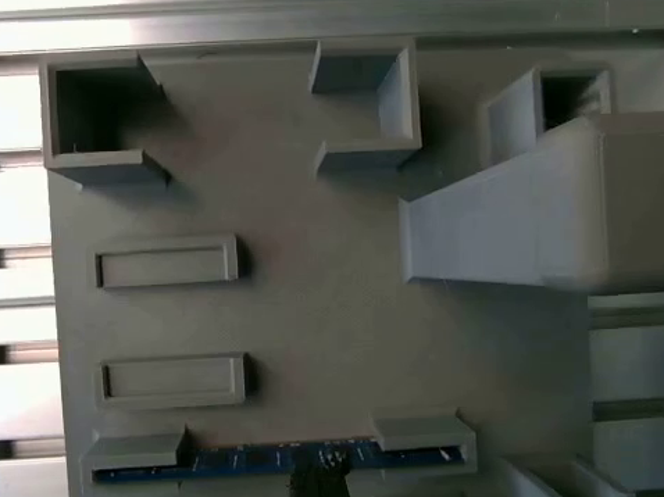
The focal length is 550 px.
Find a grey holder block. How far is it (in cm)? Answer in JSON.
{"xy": [163, 383], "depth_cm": 21.2}
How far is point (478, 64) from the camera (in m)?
0.223
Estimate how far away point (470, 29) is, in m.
0.229
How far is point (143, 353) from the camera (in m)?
0.220
